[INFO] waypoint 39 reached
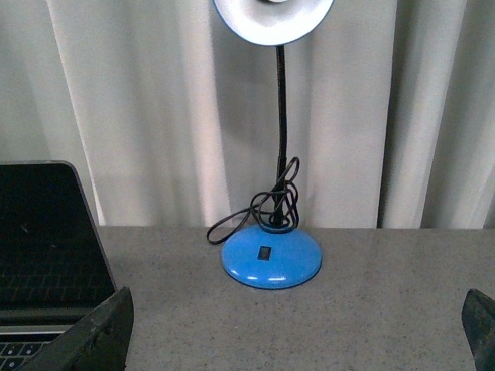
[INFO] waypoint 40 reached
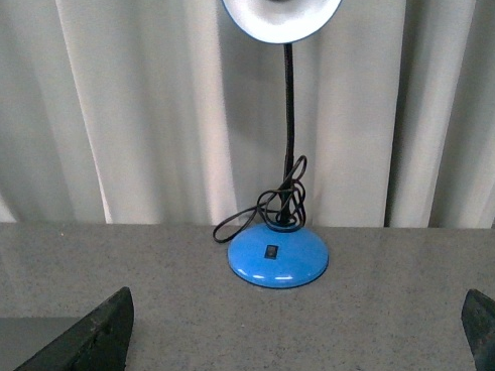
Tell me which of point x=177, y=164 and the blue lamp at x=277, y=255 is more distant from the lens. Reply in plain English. Of the two, point x=177, y=164 and the blue lamp at x=277, y=255, the farther is point x=177, y=164.
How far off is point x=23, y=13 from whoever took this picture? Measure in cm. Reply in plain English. Looking through the camera, point x=23, y=13 is about 53.7 centimetres away.
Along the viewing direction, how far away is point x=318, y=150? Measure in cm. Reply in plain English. The z-distance from the camera to point x=318, y=150 is 57.8 centimetres.
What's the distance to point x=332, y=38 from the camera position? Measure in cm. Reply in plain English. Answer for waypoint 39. Along the camera's viewing axis, point x=332, y=38 is 49.9 centimetres out.
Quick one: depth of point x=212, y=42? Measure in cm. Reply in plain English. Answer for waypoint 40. Point x=212, y=42 sits 50.1 centimetres from the camera.
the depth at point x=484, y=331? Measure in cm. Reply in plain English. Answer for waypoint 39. Point x=484, y=331 appears at a camera distance of 8.8 centimetres.
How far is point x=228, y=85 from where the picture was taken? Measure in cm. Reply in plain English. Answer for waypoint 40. The z-distance from the camera to point x=228, y=85 is 52.8 centimetres.
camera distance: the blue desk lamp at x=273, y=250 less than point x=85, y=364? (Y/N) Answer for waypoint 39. N
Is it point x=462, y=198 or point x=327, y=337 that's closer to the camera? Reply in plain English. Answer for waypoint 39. Looking at point x=462, y=198 and point x=327, y=337, what sits nearer the lens is point x=327, y=337.
